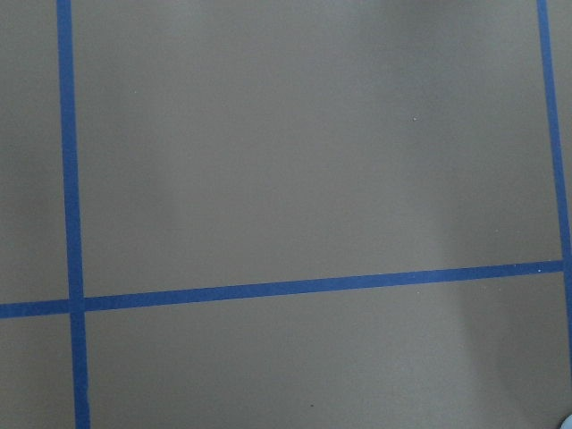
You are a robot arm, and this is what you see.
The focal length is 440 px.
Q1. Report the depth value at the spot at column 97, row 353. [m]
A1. 0.296 m

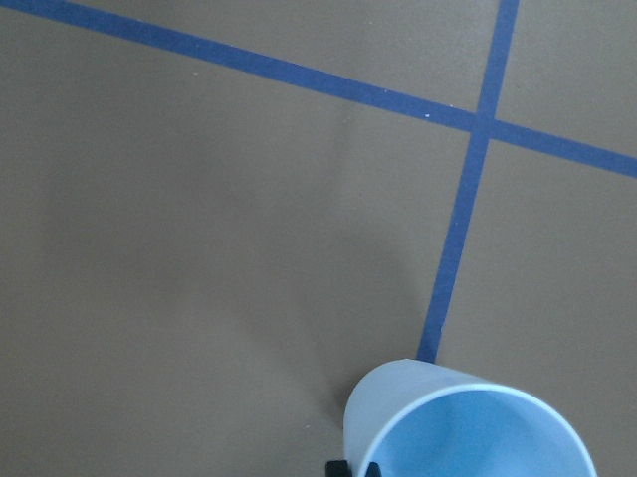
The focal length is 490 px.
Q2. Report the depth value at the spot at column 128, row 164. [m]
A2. 0.220 m

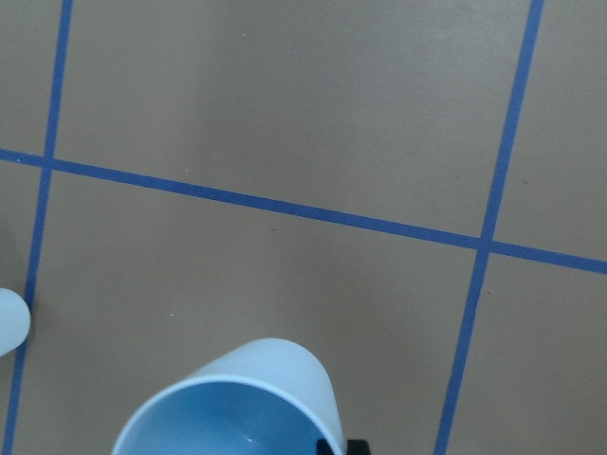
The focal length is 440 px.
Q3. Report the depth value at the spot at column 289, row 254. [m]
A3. 0.384 m

